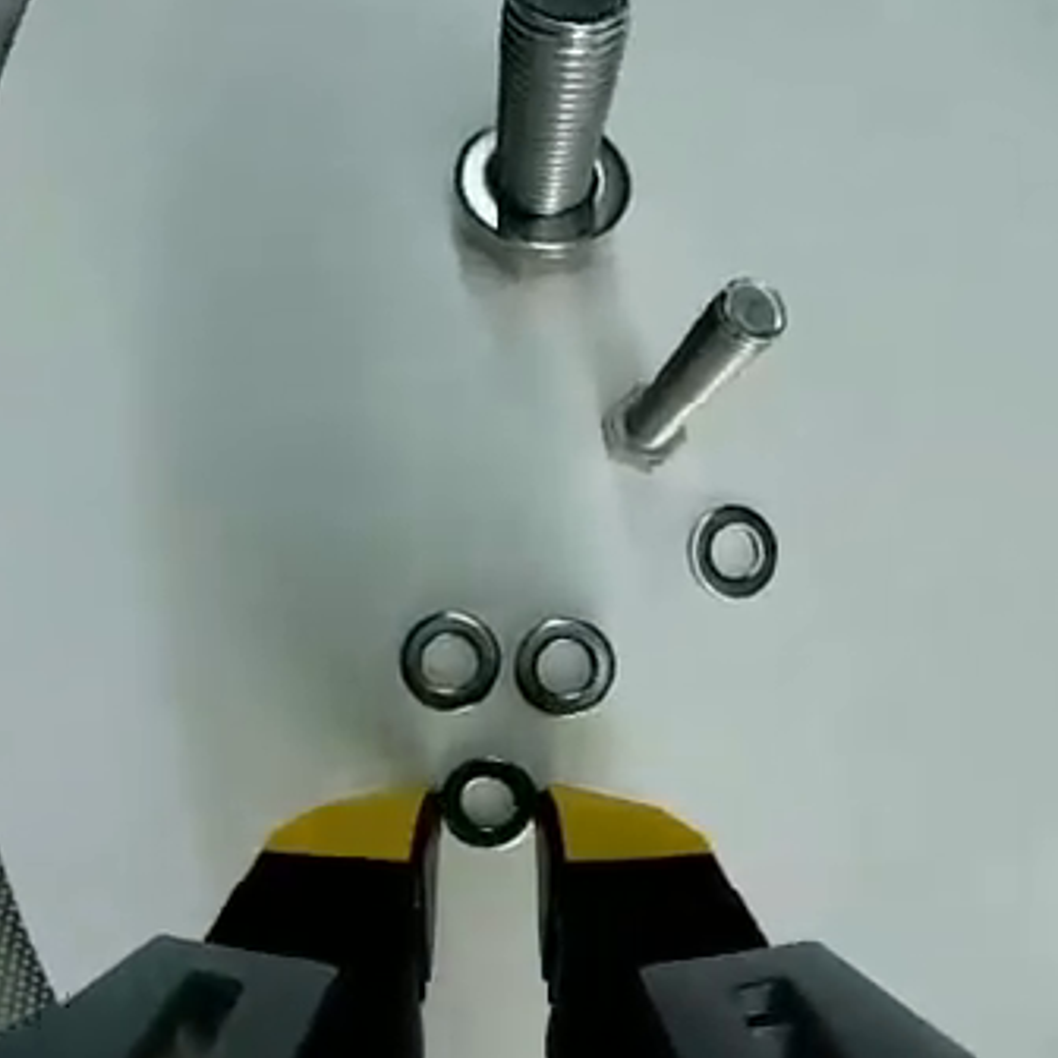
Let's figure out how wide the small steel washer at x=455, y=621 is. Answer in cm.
Probably around 2.0 centimeters.
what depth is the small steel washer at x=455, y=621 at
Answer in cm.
I'd estimate 13.1 centimeters.
